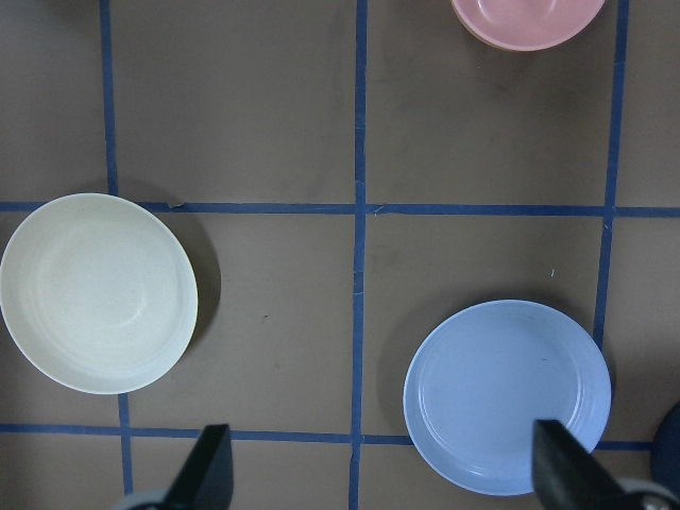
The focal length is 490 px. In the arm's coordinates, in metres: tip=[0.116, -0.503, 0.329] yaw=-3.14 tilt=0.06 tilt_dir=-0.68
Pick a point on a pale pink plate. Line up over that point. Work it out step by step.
Pale pink plate: pixel (521, 26)
Where the gripper would land: (370, 287)
Offset right in the picture ≈ 0.139 m
Offset up in the picture ≈ 0.240 m
Picture right, in the arm's axes = (cos(yaw), sin(yaw)) = (cos(-3.14), sin(-3.14)) = (-1.000, -0.002)
Picture up, in the arm's axes = (-sin(yaw), cos(yaw)) = (0.002, -1.000)
Move = offset right * picture right + offset up * picture up = 0.139 * (-1.000, -0.002) + 0.240 * (0.002, -1.000) = (-0.139, -0.240) m
New position = tip + move = (0.116, -0.503) + (-0.139, -0.240) = (-0.023, -0.743) m
Length of the move = sqrt((-0.139)^2 + (-0.240)^2) = 0.277 m
Lined up already (within 0.02 m)? 0.277 >= 0.02, so no
